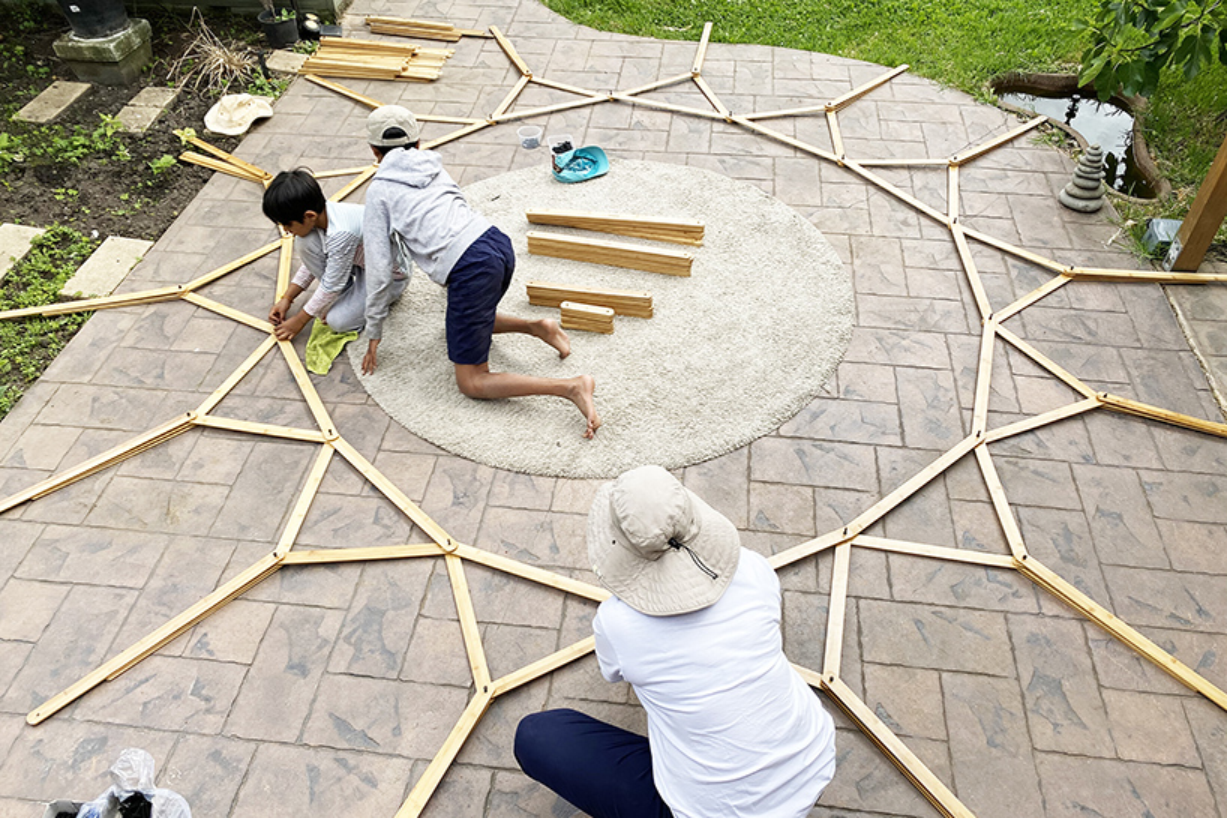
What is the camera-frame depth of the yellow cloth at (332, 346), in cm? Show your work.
Edges: (330, 327), (315, 374)
Actual size across the line of sight ≈ 26.7 cm
Size in the image = sqrt((330 - 315)^2 + (374 - 327)^2) = 49 px
Focal length ≈ 840 px
Depth = focal length * actual size / size in the image = 840 * 26.7 / 49 = 457.7 cm
